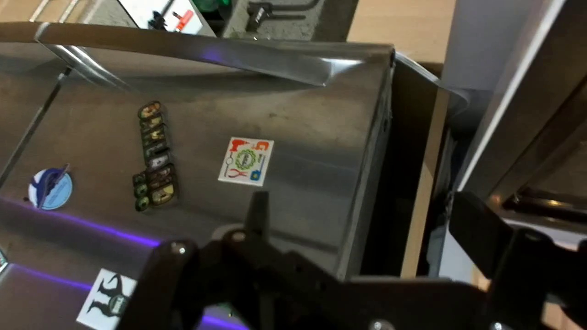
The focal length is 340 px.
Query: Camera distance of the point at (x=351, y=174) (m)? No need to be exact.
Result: approx. 0.36 m
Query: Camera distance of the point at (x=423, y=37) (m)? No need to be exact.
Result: approx. 0.48 m
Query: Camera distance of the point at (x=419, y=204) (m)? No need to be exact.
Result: approx. 0.38 m
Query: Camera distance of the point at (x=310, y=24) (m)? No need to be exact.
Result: approx. 1.42 m
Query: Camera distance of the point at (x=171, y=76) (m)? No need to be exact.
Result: approx. 0.48 m
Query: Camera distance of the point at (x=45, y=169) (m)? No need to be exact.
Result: approx. 0.47 m
